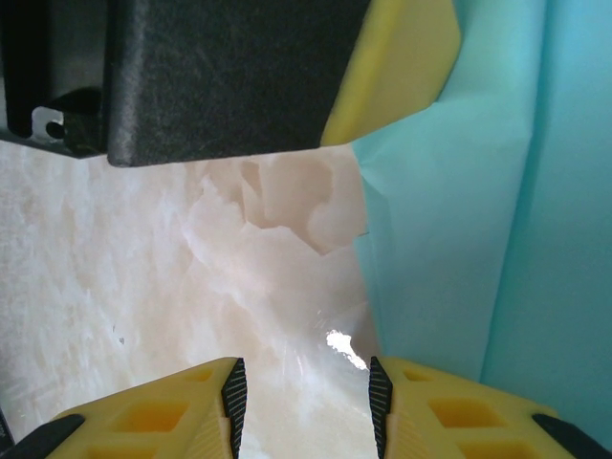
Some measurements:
Q: I need to know which is nearer the camera, the spot at pixel [526, 141] or the spot at pixel [15, 344]. Reply in plain English.
A: The spot at pixel [526, 141], by the look of it.
Q: Depth of the spot at pixel [147, 306] from the viewer? [inches] Reply in plain English.
A: It's roughly 6.8 inches from the lens.
Q: In terms of distance from the camera, does the spot at pixel [105, 35] exceed the spot at pixel [451, 229]? True or false?
A: False
Q: Is the spot at pixel [485, 193] less than 1 inch away from where the picture was taken? True or false?
A: False
